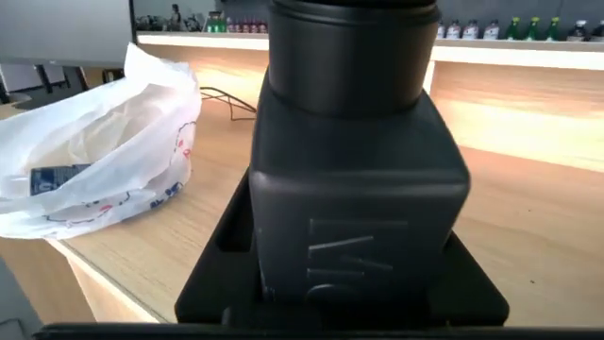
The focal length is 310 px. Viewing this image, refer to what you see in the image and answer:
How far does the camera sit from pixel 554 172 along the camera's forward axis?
1.350 feet

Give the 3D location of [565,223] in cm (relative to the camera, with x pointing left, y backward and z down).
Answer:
(-27.4, -32.2, 5.2)

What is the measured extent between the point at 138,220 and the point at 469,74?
47.5cm

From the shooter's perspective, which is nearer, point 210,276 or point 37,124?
point 210,276

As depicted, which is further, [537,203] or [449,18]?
[449,18]

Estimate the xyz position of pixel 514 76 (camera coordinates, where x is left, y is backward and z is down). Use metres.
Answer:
(-0.284, -0.413, -0.130)

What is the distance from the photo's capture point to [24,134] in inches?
16.49

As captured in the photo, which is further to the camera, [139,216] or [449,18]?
[449,18]

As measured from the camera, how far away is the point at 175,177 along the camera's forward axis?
1.322ft

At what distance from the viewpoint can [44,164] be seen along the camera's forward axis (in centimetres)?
43.8

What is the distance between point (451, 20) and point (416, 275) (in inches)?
85.45

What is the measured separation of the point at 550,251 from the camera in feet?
0.95

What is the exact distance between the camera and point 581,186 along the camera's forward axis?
38.1cm

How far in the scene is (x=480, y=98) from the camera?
1.474 ft

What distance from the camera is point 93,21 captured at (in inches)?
29.36

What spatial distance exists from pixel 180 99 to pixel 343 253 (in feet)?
1.35

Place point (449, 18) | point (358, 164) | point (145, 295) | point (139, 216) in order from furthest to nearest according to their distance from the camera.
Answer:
point (449, 18) > point (139, 216) > point (145, 295) > point (358, 164)

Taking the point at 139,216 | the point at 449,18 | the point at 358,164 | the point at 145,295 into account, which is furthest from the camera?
the point at 449,18

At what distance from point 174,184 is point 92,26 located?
2.052 ft

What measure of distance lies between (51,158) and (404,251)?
1.800 ft

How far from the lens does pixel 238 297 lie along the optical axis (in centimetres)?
6.8

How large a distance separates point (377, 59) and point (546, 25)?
201.1 centimetres

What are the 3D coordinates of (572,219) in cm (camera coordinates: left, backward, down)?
(-28.6, -32.8, 4.9)
